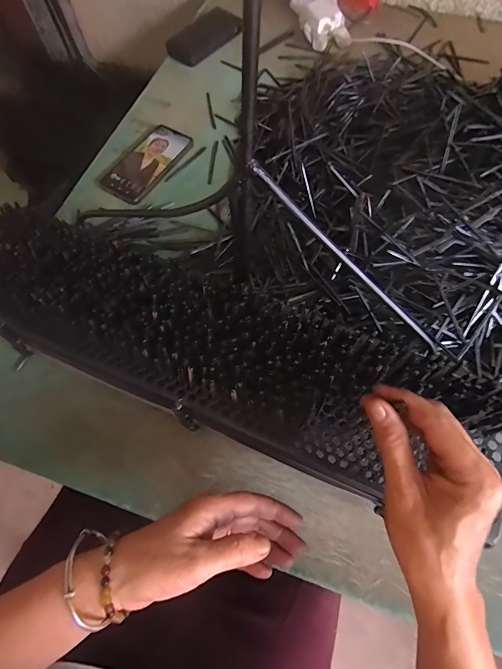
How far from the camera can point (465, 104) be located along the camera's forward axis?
502mm

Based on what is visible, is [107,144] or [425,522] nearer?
[425,522]

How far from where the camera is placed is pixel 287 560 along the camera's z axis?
29.5 cm

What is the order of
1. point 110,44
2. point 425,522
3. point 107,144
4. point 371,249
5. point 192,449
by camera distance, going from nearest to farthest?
point 425,522, point 192,449, point 371,249, point 107,144, point 110,44

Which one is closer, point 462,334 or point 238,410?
point 238,410

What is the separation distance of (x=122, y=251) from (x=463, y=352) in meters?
0.412

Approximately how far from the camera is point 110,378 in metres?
0.364

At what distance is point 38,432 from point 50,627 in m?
0.219

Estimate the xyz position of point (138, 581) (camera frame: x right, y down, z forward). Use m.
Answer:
(-0.073, 0.161, 0.232)

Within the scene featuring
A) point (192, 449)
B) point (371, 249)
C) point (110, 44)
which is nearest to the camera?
point (192, 449)

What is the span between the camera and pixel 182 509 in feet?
0.882

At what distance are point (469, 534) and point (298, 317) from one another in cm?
20.3

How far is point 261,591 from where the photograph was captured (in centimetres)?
40.2

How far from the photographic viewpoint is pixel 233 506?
27.8cm

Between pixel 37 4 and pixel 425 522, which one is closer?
pixel 425 522

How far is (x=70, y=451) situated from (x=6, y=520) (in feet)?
2.612

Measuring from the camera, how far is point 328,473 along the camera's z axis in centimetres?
34.0

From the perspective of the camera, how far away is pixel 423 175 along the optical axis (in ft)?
1.472

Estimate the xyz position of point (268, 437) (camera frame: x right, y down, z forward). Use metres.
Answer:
(0.017, 0.098, 0.339)

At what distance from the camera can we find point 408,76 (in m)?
0.599

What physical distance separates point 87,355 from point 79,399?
92 mm

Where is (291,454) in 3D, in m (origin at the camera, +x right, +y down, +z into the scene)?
(0.039, 0.116, 0.343)

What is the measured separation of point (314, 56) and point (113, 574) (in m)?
0.875
